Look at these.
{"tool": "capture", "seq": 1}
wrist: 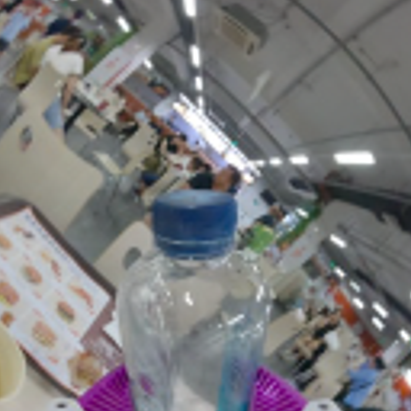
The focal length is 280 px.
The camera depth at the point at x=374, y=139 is 12 feet.
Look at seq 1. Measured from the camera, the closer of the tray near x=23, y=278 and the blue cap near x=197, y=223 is the blue cap.
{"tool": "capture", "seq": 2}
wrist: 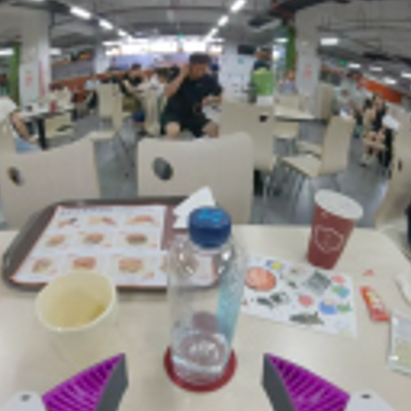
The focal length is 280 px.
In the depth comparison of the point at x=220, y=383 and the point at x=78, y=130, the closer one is the point at x=220, y=383.
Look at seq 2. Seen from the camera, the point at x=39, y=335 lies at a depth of 1 foot.
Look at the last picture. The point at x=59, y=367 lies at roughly 1 foot from the camera.
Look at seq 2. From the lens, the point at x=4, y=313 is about 1 foot away.
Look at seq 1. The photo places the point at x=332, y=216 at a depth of 21 feet.
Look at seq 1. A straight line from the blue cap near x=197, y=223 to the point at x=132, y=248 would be 2 feet long.
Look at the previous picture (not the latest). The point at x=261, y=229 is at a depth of 8 feet.
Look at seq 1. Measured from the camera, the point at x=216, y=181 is 9 feet away.
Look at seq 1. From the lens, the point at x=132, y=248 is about 2 feet away.
